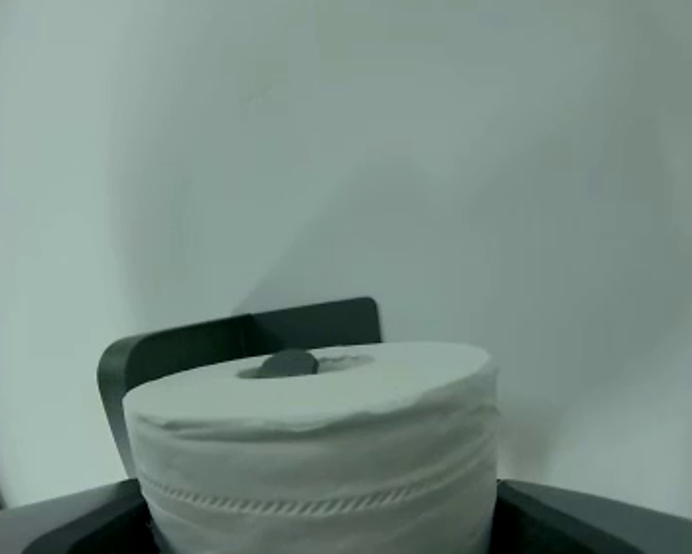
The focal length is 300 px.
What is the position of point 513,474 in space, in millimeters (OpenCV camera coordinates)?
(103, 112, 141)

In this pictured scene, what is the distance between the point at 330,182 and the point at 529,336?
126mm

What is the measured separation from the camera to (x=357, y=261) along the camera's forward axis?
15.1cm

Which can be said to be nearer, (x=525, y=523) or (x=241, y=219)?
(x=525, y=523)

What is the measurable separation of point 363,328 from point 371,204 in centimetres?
6.2

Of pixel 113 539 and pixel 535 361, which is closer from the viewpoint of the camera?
pixel 113 539

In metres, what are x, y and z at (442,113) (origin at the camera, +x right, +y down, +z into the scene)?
(0.048, -0.081, 0.139)

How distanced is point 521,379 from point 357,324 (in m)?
0.091

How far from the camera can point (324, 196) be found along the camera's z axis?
15.2cm

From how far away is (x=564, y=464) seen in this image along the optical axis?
13.5 centimetres

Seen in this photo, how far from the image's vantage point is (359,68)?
14.5 centimetres

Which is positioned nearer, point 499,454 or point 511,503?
point 511,503

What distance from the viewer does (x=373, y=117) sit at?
0.146 meters

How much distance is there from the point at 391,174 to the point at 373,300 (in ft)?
0.206

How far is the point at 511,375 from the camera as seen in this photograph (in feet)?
0.456

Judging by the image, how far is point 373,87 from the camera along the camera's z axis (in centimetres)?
14.4

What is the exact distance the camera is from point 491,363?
0.139 m
